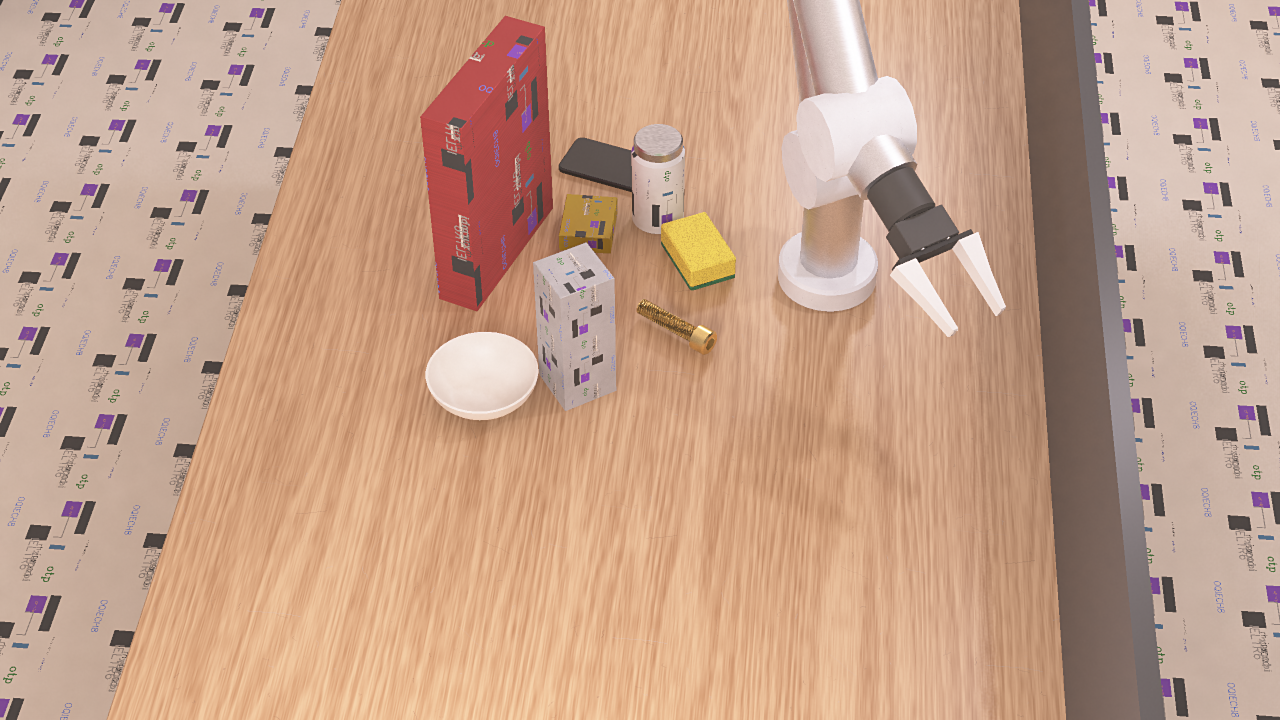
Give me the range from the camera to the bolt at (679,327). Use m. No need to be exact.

It's roughly 2.4 metres from the lens.

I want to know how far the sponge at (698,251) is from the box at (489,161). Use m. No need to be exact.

I'd say 0.3 metres.

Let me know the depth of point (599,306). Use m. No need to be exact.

That's 2.2 metres.

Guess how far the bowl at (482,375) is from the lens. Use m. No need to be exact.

2.4 metres or so.

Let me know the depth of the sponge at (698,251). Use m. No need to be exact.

2.5 metres or so.

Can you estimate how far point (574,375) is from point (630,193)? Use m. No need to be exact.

It comes to 0.4 metres.

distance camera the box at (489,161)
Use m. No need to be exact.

Somewhere near 2.3 metres.

